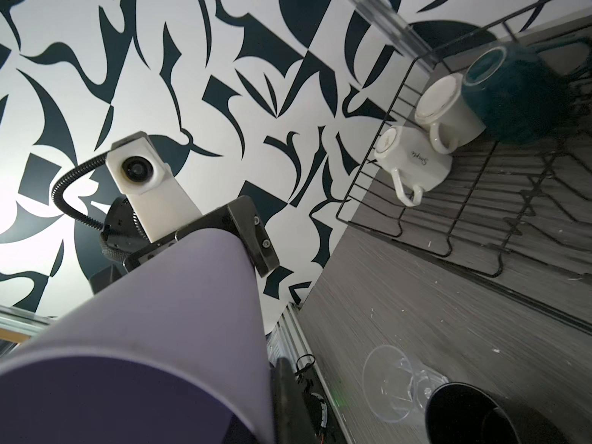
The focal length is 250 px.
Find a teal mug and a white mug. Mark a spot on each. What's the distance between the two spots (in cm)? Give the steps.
Teal mug: pixel (516, 93), depth ≈ 29.6 cm
White mug: pixel (418, 168), depth ≈ 42.0 cm
Gap in the image plane ≈ 7.2 cm
Depth gap = 42.0 − 29.6 = 12.4 cm
Straight-line distance = √(gap in the image plane² + depth gap²) = √(7.2² + 12.4²) = 14.3 cm
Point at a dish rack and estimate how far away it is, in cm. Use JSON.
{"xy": [544, 206], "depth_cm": 32.2}
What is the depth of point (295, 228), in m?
0.709
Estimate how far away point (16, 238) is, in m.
0.578
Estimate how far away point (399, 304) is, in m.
0.454
